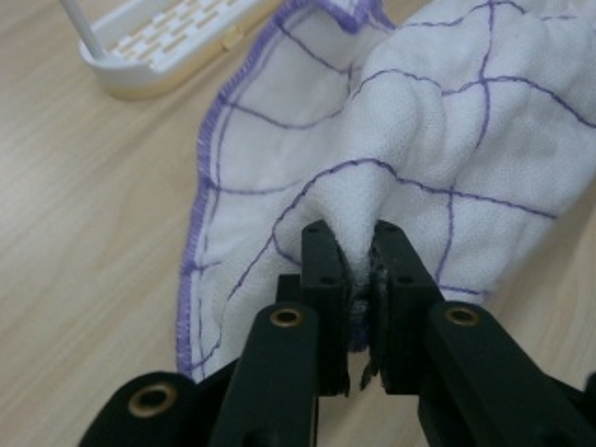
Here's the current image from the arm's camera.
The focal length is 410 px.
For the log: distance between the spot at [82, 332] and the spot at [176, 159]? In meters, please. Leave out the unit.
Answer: 0.102
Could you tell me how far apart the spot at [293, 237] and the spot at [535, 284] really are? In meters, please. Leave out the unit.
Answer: 0.118
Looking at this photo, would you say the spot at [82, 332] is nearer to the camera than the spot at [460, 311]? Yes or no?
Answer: No
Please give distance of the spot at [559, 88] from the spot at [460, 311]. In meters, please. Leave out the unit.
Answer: 0.114
